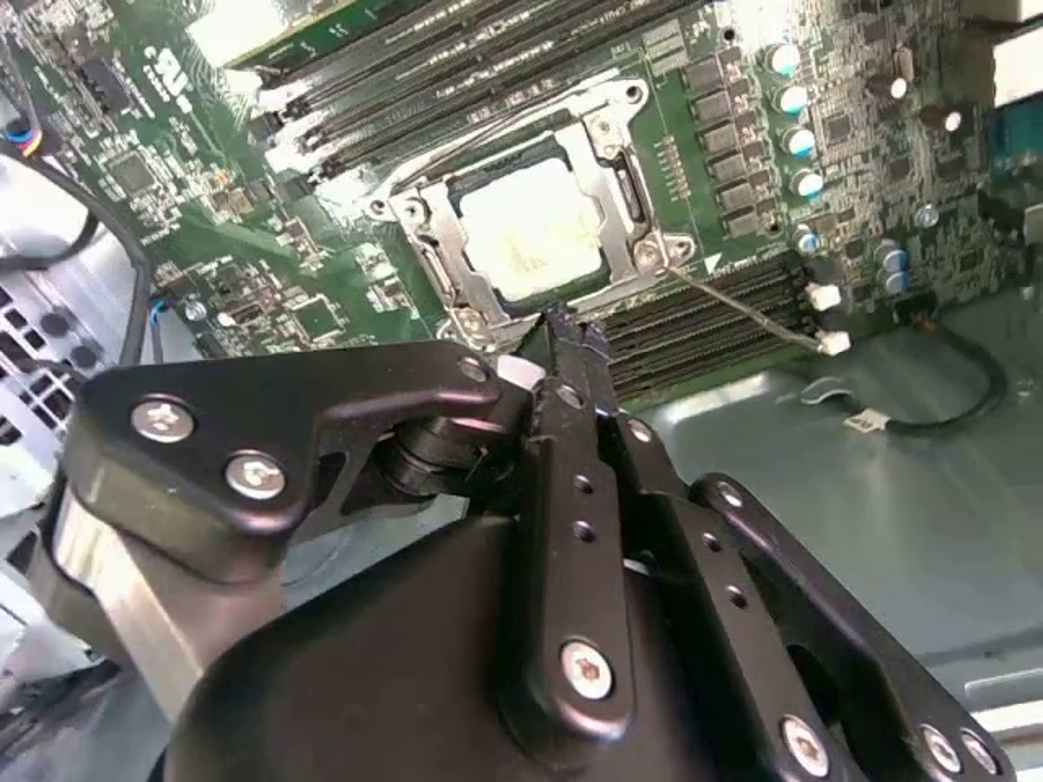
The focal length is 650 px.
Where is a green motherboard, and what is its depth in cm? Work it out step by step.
Location: (316, 163)
Opposite edges: (111, 201), (976, 201)
Span in the image = 976 - 111 = 865 px
Physical span ≈ 30.4 cm
Depth = focal length · physical span / span in the image = 650 · 30.4 / 865 = 22.8 cm
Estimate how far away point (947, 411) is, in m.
0.21
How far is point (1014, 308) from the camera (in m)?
0.23
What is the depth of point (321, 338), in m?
0.26
